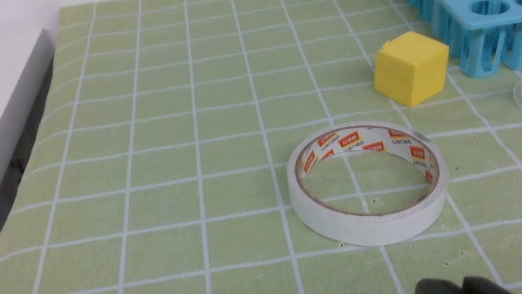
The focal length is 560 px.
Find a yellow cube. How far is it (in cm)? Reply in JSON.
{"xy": [411, 64], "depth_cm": 38.5}
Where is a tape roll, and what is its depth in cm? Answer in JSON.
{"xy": [367, 230], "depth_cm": 30.7}
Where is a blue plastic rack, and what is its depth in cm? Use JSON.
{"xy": [481, 13], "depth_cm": 41.7}
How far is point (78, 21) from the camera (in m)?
0.592
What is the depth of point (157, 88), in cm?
47.1
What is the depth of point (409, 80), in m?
0.394
